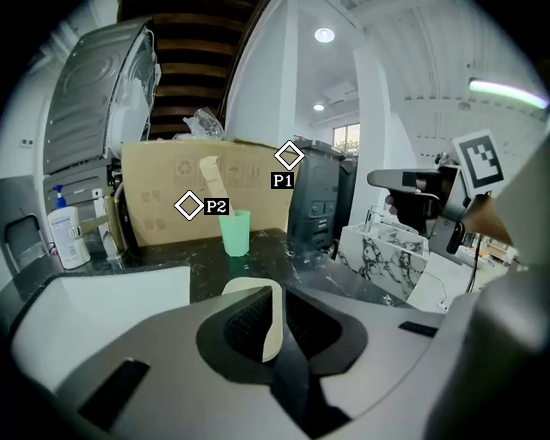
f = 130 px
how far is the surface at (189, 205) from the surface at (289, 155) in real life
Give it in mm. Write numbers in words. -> Three hundred twenty millimetres.
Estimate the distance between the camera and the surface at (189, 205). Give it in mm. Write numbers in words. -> Two hundred ninety-six millimetres.
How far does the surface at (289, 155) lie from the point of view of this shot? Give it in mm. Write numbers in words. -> Three hundred seventy-five millimetres.
